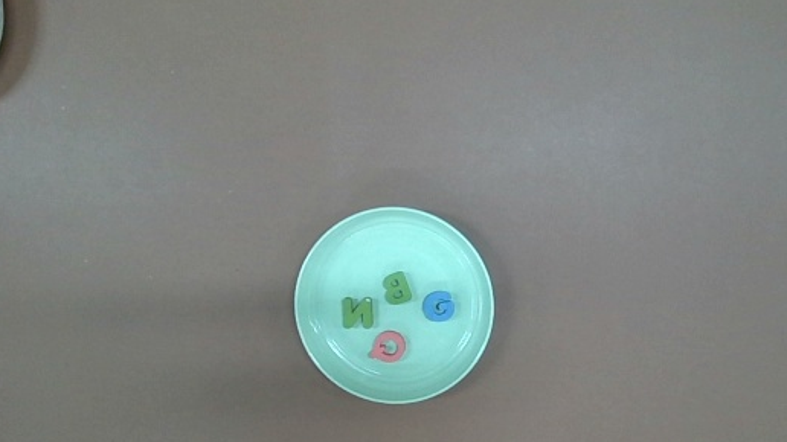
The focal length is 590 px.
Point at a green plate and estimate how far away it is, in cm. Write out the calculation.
Position in the image: (395, 305)
Opposite edges: (295, 305), (493, 305)
Size in the image = 493 - 295 = 198 px
Real size ≈ 19.7 cm
Depth = focal length · real size / size in the image = 590 · 19.7 / 198 = 58.7 cm
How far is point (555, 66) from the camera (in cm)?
57.3
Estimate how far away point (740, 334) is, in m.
0.604
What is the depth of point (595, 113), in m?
0.578
